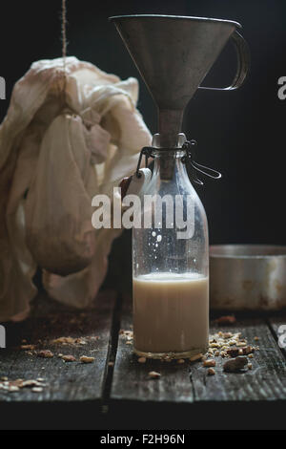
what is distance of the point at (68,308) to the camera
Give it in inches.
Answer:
48.4 inches
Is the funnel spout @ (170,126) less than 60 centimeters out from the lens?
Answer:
no
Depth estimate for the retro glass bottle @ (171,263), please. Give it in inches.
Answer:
38.6 inches
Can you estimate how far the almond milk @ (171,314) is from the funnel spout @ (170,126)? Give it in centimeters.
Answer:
18.2 centimeters
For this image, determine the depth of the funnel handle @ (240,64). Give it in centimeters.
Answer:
100.3 centimeters
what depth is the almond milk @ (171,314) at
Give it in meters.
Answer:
0.954 meters
